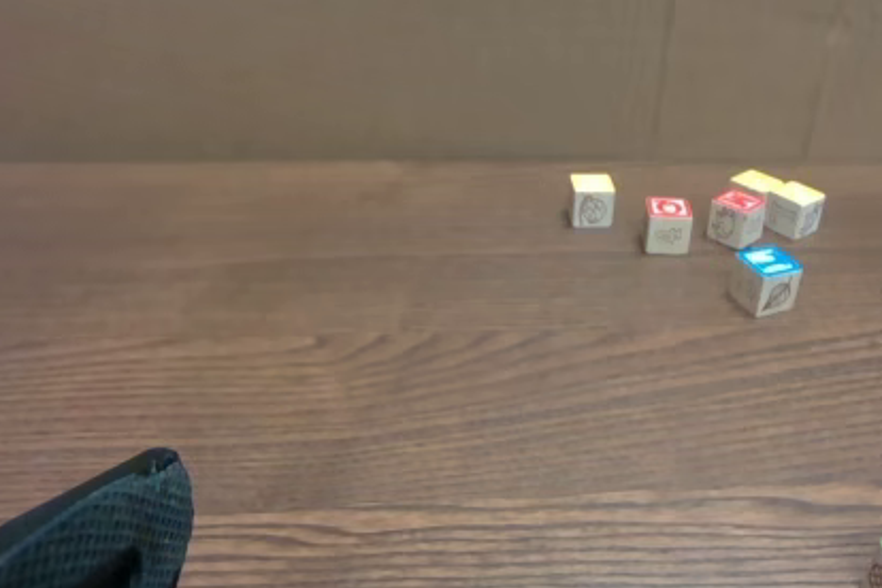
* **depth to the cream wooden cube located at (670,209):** 0.477 m
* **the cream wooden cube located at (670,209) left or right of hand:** Right
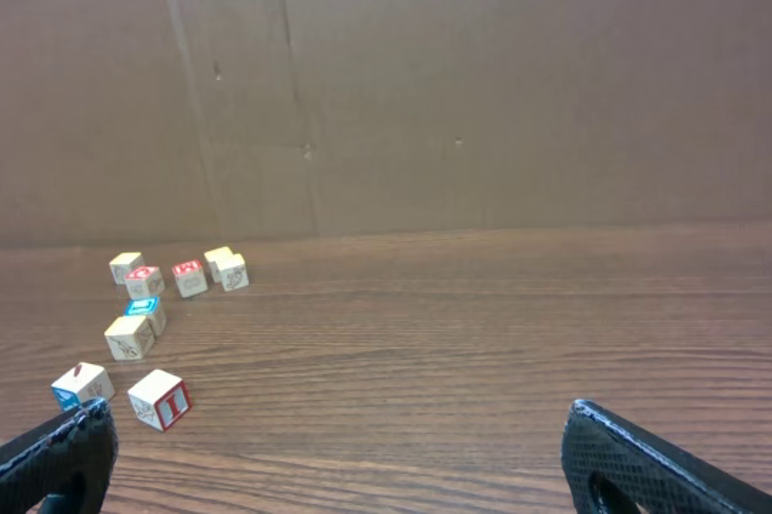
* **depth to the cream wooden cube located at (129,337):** 0.429 m
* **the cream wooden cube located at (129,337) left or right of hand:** Left
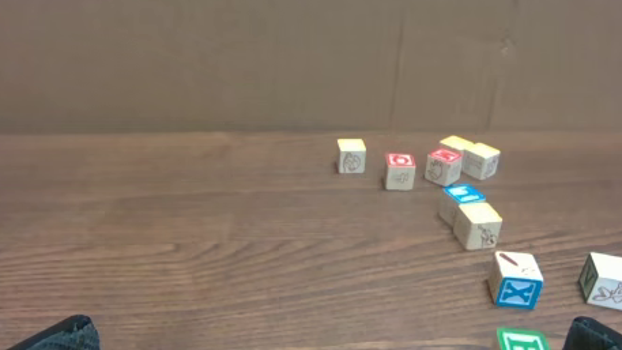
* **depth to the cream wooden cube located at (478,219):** 0.386 m
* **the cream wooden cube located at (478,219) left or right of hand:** Right
